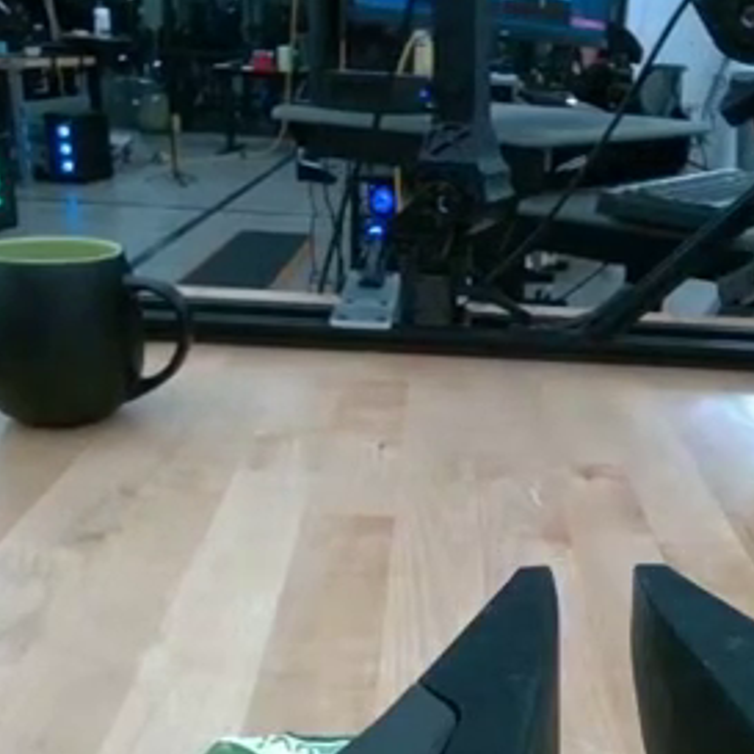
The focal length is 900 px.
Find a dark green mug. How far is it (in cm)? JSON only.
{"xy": [51, 288], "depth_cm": 51.6}
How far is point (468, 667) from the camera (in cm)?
7.8
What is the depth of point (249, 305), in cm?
76.4
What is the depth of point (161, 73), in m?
4.552
